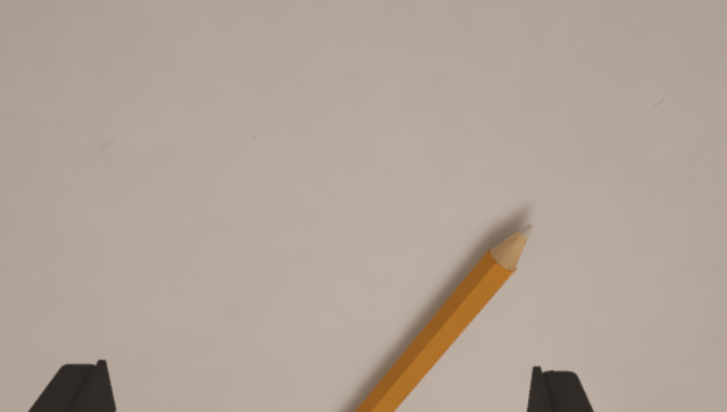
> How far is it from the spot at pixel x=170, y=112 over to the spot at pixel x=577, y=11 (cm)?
11.4 cm
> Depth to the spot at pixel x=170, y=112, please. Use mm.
212 mm
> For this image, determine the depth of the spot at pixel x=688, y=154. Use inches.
7.9 in
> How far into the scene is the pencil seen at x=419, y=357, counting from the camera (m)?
0.226 m
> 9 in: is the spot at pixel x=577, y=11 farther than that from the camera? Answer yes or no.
no
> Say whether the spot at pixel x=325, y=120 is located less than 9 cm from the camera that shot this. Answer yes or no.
no
